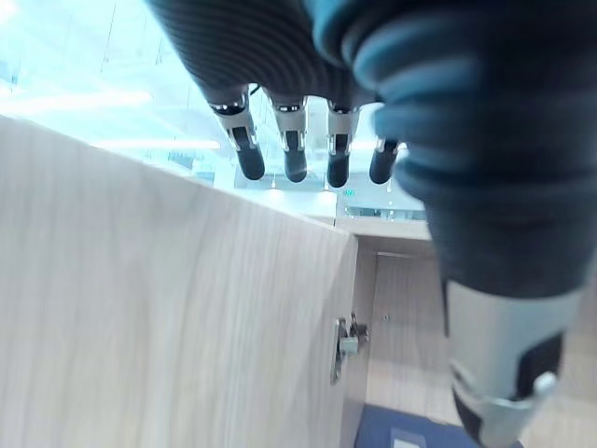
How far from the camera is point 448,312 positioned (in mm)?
77

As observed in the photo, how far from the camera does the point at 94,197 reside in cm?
7.3

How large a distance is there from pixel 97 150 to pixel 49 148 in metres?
0.011

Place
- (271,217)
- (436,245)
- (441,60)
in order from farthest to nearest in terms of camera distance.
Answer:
1. (271,217)
2. (436,245)
3. (441,60)

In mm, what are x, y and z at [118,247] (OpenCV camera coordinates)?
(-50, 2, 78)

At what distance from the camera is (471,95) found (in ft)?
0.166

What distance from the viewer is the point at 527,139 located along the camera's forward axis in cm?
5.2

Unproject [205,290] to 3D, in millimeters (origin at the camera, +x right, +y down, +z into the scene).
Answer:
(-36, 18, 106)

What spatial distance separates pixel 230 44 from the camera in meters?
0.083

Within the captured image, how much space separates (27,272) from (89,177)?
25 mm

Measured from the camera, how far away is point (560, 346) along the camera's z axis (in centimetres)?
6.8

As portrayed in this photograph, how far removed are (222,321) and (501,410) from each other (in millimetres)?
91

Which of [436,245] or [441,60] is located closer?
[441,60]

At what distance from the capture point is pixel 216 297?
11.0cm

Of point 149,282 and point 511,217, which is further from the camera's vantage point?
point 149,282

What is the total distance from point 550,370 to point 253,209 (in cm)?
11.3

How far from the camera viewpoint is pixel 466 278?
0.068 m

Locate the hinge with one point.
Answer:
[345, 347]
